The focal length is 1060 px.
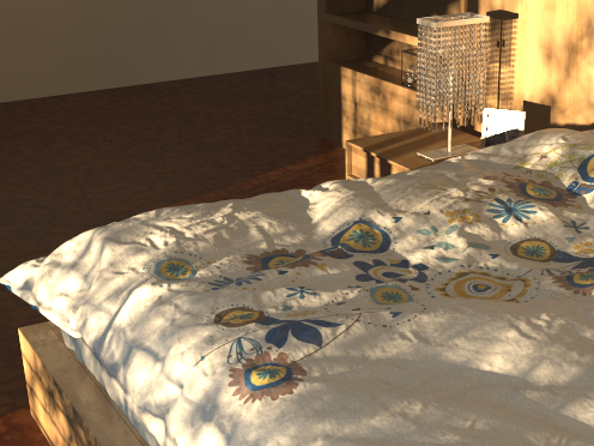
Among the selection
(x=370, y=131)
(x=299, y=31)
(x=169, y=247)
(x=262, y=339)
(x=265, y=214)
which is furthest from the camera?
(x=299, y=31)

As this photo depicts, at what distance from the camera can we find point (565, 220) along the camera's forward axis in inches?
103

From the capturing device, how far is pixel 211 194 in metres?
4.80

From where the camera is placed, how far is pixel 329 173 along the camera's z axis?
5.05 m

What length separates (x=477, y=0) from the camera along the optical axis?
14.0ft

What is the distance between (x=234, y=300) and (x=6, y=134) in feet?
13.1

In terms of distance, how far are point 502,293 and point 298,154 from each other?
3193 mm

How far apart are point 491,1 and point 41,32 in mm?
3362

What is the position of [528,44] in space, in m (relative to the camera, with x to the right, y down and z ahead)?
(0.88, -0.67, 4.02)

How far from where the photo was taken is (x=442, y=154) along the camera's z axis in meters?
4.04

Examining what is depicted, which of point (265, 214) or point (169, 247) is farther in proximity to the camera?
point (265, 214)

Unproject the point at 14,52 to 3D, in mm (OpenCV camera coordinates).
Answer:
(-1698, -1025, 6559)

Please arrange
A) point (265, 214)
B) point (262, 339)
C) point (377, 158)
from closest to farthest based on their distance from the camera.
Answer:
point (262, 339)
point (265, 214)
point (377, 158)

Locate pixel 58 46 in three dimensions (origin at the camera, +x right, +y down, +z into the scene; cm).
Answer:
(-146, -108, 667)

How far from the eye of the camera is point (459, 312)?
2.10 metres

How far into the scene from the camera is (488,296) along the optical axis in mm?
2254

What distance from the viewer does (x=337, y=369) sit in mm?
1930

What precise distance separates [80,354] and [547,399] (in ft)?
4.28

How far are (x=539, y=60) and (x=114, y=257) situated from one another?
2114mm

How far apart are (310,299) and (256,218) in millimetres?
520

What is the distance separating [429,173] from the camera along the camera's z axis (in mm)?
2968

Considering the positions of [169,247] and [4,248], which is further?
[4,248]
